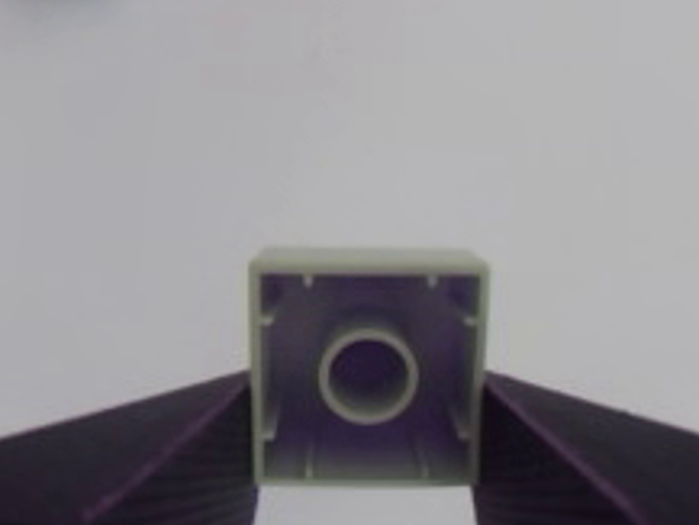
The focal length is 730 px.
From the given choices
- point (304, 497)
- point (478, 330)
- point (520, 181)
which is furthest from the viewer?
point (520, 181)

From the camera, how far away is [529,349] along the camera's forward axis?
0.712ft

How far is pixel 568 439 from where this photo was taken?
6.7cm

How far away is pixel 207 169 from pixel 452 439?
0.144m

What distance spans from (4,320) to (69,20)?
0.328ft

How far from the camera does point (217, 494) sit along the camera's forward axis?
0.081 metres

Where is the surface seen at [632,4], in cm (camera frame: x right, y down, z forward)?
(10.3, -9.2, 24.0)

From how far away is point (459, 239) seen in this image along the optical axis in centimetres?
22.1

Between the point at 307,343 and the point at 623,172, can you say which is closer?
the point at 307,343

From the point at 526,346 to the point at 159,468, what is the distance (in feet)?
0.561

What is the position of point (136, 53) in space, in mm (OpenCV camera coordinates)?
(-69, -66, 223)

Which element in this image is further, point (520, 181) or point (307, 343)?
point (520, 181)

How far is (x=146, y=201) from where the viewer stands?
21.5cm

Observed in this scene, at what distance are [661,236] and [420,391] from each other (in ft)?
0.527

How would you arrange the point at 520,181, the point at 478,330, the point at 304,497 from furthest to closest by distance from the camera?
the point at 520,181
the point at 304,497
the point at 478,330

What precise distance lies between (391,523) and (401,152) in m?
0.112

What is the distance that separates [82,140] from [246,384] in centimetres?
15.0

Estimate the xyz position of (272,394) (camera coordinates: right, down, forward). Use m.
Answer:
(-0.011, 0.018, 0.099)

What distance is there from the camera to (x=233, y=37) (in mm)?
226

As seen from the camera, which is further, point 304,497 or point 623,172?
point 623,172

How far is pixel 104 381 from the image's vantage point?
20.6cm

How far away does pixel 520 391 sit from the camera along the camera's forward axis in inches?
3.46

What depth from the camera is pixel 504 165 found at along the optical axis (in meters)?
0.226
